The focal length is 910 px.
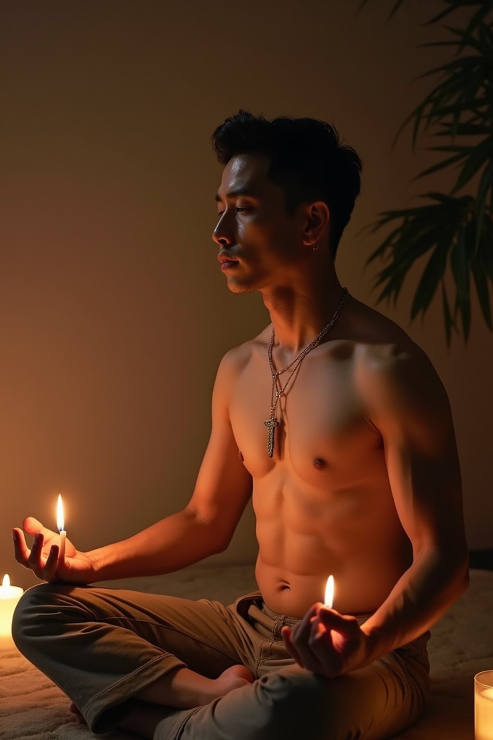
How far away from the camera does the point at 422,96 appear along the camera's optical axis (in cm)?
333

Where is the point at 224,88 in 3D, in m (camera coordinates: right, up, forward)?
(-0.07, 0.96, 3.10)

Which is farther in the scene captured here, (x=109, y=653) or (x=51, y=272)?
(x=51, y=272)

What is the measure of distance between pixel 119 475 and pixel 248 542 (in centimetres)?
54

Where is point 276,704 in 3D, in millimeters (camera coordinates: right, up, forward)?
(47, -531, 1446)

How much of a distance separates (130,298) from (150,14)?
940mm

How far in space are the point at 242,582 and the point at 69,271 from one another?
1.17 metres

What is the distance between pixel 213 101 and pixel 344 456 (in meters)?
1.80

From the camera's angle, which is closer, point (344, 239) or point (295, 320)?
point (295, 320)

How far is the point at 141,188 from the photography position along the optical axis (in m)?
3.05

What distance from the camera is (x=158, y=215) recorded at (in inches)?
121

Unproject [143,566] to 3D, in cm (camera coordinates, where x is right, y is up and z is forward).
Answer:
(-22, -42, 195)

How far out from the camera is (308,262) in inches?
71.0

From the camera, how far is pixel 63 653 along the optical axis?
1.68 m

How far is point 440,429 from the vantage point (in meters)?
1.59

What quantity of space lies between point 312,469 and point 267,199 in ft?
1.73

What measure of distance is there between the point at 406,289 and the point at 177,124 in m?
1.04

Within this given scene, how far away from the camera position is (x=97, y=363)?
3055 millimetres

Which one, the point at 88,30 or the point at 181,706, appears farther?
the point at 88,30

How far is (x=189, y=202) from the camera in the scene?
310 centimetres

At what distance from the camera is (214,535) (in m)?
2.02
